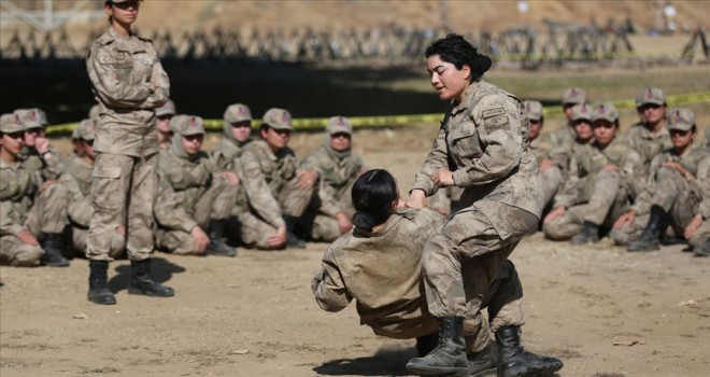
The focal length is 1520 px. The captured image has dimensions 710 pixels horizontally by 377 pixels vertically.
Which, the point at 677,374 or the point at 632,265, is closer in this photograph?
the point at 677,374

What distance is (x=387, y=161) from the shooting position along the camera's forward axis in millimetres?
20547

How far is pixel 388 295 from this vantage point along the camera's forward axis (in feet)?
27.5

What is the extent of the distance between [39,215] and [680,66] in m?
26.4

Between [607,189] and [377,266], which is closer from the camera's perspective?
[377,266]

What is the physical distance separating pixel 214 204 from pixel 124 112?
295 centimetres

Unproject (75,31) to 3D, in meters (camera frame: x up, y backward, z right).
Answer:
(6.02, -58.28, -10.73)

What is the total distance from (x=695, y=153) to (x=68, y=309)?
231 inches

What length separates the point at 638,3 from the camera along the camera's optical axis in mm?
62906

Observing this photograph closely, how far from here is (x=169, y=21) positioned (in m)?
61.3

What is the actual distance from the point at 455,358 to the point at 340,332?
2.49 m

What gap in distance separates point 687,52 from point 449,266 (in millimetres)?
33140

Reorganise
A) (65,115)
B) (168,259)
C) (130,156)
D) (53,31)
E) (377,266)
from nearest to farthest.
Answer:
1. (377,266)
2. (130,156)
3. (168,259)
4. (65,115)
5. (53,31)

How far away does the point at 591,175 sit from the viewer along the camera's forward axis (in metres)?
14.6

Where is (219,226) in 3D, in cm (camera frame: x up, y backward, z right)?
(-36, -1422, -127)

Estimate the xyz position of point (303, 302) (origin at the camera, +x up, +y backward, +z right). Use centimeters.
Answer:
(-87, -1165, -39)

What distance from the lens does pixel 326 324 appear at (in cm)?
1068

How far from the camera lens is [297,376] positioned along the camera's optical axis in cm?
893

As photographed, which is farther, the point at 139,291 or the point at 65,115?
the point at 65,115

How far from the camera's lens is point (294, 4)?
61.5m

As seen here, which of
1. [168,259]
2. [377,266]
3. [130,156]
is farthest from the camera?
[168,259]

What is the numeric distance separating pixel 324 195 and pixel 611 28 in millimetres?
35980

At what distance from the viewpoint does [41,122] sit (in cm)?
1339
